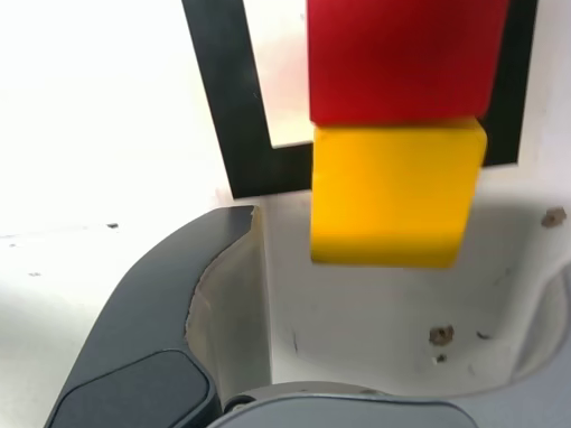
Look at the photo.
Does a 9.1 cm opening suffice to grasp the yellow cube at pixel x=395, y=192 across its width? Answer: yes
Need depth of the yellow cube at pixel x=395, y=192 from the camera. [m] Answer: 0.112 m
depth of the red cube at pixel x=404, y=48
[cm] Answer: 9.2 cm
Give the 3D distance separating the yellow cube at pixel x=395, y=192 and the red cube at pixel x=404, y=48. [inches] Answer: 1.4 in
